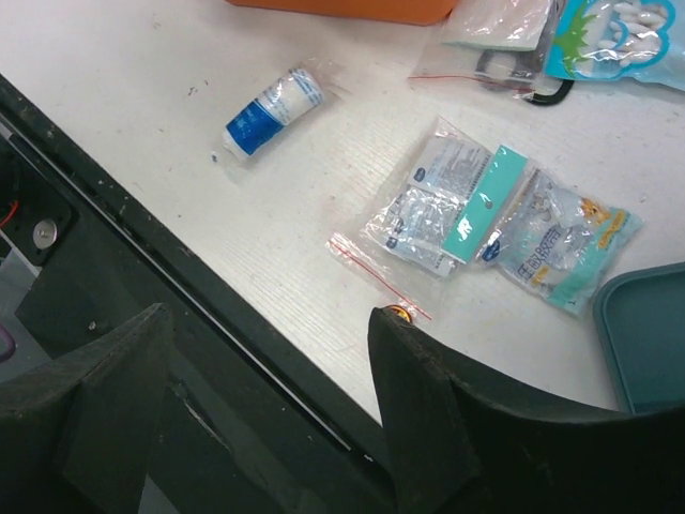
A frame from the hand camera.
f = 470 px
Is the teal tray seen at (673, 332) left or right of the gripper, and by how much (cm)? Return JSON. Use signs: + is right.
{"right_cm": 23.9}
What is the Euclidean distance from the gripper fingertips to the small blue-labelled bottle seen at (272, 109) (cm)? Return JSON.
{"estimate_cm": 24.3}
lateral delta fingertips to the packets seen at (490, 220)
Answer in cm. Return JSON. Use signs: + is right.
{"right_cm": 14.0}
